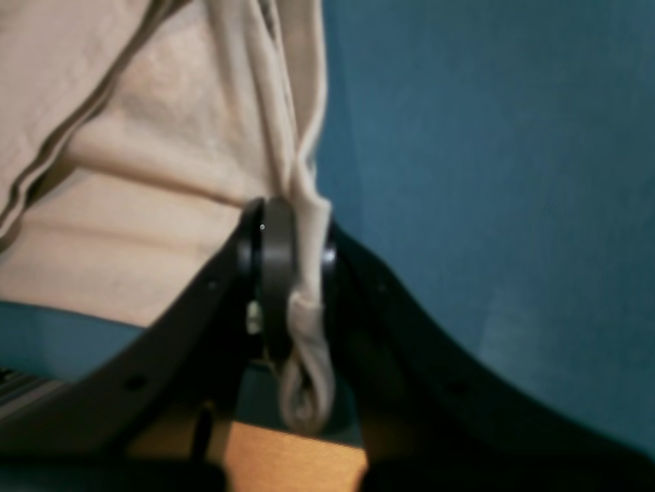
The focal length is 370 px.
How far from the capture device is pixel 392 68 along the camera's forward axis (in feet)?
0.373

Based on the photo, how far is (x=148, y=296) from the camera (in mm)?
143

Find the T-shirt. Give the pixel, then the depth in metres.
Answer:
(306,275), 0.093 metres

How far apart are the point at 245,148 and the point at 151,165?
41 millimetres

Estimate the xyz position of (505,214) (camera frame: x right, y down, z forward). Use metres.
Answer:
(0.050, -0.009, 0.109)

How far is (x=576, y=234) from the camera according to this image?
10.5cm

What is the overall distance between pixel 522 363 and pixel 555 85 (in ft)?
0.251

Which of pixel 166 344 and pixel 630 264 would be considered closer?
pixel 166 344

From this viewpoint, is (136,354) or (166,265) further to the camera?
(166,265)

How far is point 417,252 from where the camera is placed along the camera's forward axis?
11.9 cm

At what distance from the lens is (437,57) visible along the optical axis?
4.31 inches

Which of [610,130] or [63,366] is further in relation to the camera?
[63,366]

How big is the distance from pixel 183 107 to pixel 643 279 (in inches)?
5.72

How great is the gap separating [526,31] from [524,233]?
5.3cm

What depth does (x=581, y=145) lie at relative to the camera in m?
0.101

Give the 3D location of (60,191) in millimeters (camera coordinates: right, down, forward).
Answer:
(-117, -24, 155)

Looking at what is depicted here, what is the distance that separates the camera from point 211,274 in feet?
0.276

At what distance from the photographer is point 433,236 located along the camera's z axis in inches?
4.58
